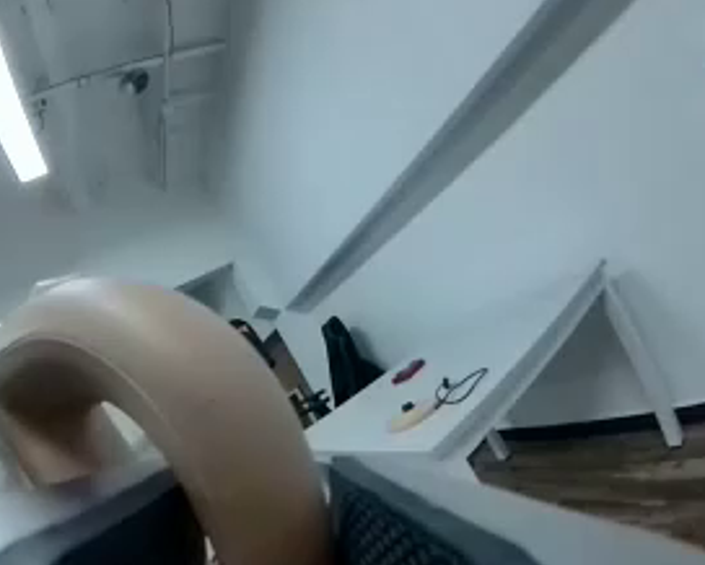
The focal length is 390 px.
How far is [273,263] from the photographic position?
318.7cm

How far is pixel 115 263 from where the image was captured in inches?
120.86

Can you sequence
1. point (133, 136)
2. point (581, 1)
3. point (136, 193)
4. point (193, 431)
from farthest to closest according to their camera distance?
point (136, 193) → point (133, 136) → point (581, 1) → point (193, 431)

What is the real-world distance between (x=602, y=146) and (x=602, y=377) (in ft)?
2.979

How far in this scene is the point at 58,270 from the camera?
282.5 centimetres

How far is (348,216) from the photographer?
6.919ft

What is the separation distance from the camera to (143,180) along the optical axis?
11.147 ft

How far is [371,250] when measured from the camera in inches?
92.72

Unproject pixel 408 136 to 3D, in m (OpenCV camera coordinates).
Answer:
(0.239, -0.593, 1.551)

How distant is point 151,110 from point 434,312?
2.470 meters

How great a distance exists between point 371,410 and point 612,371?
0.990 meters

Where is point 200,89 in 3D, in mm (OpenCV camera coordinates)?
(-1070, -1424, 2510)

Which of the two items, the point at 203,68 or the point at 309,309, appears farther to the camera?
the point at 309,309

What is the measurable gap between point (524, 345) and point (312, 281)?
6.646 feet

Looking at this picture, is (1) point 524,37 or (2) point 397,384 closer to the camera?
(1) point 524,37

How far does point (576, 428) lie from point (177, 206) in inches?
139.78

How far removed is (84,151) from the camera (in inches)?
101.34

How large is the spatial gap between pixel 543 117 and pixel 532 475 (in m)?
1.511

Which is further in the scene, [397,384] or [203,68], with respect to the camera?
[203,68]

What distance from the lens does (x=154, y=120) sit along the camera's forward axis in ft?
8.602

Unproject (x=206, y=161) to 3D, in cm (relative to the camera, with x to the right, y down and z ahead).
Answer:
(-135.6, -114.5, 339.2)

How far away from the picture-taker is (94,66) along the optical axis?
1976 mm

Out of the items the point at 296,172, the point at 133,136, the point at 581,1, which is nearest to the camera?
the point at 581,1
